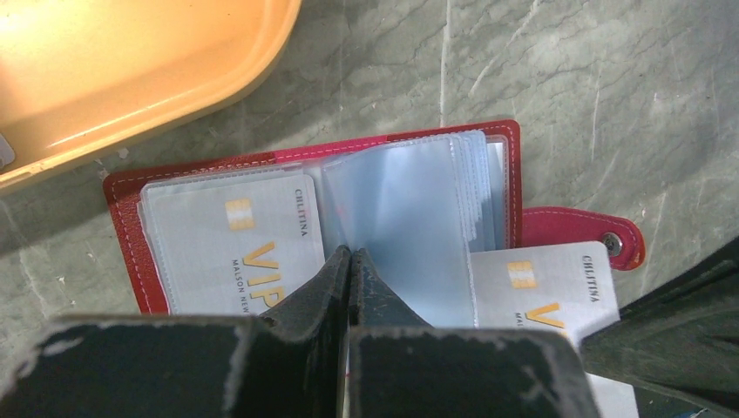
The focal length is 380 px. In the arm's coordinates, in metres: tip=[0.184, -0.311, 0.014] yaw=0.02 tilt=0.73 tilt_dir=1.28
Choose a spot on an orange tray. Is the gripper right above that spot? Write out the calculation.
Orange tray: at (118, 69)
Where the gripper would land: (348, 249)
Error right in the image ≈ -0.077 m
Error up in the image ≈ 0.067 m
Image right, in the arm's axes = (cos(yaw), sin(yaw)) = (cos(0.02), sin(0.02)) = (1.000, 0.020)
Image up, in the arm's axes = (-sin(yaw), cos(yaw)) = (-0.020, 1.000)
Move = error right · image right + error up · image up = -0.077 · (1.000, 0.020) + 0.067 · (-0.020, 1.000) = (-0.078, 0.065) m
Target = tip + move = (0.184, -0.311) + (-0.078, 0.065) = (0.106, -0.246) m
Length of the move = √((-0.078)² + 0.065²) = 0.102 m
Lined up (within 0.02 m)? 0.102 ≥ 0.02, so no
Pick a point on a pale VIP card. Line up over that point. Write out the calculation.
Pale VIP card: at (234, 234)
Where the gripper would land: (348, 249)
Error right in the image ≈ -0.044 m
Error up in the image ≈ 0.011 m
Image right, in the arm's axes = (cos(yaw), sin(yaw)) = (cos(0.02), sin(0.02)) = (1.000, 0.020)
Image up, in the arm's axes = (-sin(yaw), cos(yaw)) = (-0.020, 1.000)
Move = error right · image right + error up · image up = -0.044 · (1.000, 0.020) + 0.011 · (-0.020, 1.000) = (-0.044, 0.010) m
Target = tip + move = (0.184, -0.311) + (-0.044, 0.010) = (0.140, -0.301) m
Length of the move = √((-0.044)² + 0.010²) = 0.045 m
Lined up before moving (within 0.02 m)? 0.045 ≥ 0.02, so no
